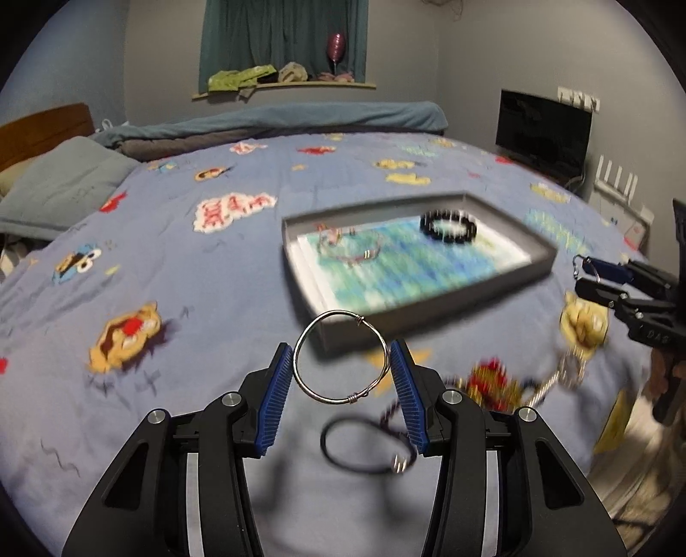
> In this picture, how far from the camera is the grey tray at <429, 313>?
20.0 cm
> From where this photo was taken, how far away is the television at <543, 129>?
103.9 cm
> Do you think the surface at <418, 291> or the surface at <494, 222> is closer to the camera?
the surface at <418, 291>
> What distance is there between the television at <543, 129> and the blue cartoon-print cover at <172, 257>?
184.3 cm
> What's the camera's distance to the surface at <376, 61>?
176.1 cm
